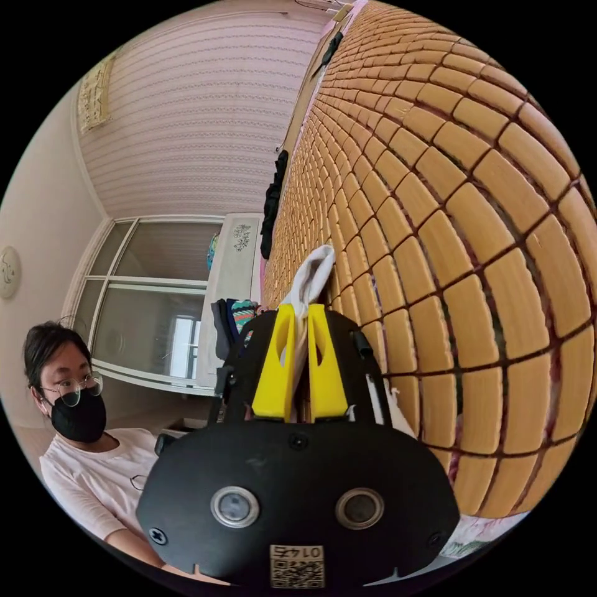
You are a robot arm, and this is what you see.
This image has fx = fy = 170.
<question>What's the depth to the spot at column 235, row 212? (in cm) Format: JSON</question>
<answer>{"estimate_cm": 202.8}</answer>
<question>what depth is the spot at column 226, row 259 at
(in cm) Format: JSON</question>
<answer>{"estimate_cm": 179.7}</answer>
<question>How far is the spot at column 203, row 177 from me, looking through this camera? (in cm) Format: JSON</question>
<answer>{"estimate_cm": 146.9}</answer>
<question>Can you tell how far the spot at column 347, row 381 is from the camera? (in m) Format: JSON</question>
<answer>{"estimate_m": 0.067}</answer>
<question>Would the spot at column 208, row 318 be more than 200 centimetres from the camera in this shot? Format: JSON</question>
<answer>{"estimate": false}</answer>
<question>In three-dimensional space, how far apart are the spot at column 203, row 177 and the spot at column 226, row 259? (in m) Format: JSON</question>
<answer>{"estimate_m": 0.995}</answer>
